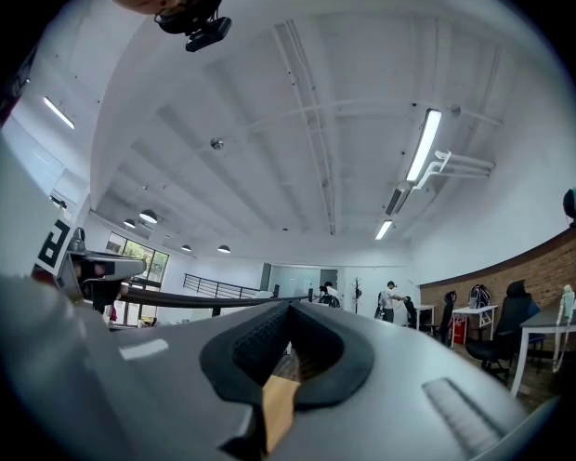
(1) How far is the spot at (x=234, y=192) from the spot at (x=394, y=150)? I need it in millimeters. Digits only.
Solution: 3728
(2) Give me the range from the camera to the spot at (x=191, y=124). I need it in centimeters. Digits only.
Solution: 194.8
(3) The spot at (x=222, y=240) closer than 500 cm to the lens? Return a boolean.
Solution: false
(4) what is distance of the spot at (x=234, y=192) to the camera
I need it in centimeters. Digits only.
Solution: 362.2
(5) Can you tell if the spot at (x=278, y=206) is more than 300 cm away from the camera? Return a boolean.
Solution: true
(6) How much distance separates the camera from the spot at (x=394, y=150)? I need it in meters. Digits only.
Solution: 1.818
